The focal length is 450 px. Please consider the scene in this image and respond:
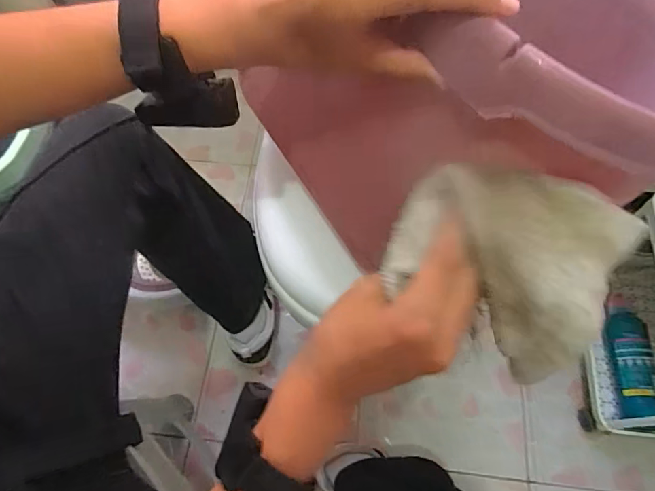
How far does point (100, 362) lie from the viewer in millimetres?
484

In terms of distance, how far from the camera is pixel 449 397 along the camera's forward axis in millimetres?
832

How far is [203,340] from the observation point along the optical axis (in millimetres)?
885

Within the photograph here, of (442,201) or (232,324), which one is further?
(232,324)

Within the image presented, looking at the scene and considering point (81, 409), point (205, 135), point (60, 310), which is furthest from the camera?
point (205, 135)

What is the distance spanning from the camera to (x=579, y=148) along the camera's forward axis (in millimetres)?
223

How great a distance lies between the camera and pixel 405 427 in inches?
32.29

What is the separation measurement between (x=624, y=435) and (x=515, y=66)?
2.605 feet

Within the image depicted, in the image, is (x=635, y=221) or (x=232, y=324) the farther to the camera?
(x=232, y=324)

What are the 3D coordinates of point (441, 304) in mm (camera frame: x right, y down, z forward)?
(66, 34, 257)

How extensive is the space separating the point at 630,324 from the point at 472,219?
2.338 ft

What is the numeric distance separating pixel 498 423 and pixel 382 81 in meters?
0.73

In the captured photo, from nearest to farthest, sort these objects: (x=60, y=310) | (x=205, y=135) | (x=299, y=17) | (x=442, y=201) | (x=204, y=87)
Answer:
(x=299, y=17), (x=442, y=201), (x=204, y=87), (x=60, y=310), (x=205, y=135)

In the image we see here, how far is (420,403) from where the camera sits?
2.748ft

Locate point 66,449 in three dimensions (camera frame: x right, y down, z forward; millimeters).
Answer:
(-235, 184, 403)

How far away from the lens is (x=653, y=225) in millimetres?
672

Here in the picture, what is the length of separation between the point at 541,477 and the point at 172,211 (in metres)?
0.75

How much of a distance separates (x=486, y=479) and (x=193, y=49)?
810 millimetres

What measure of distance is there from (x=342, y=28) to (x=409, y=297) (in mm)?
153

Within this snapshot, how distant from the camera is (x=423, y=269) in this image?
0.859 ft

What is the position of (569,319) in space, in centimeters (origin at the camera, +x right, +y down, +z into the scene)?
(13.8, 4.2, 25.5)

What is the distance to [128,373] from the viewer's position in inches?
33.85

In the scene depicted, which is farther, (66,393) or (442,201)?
(66,393)
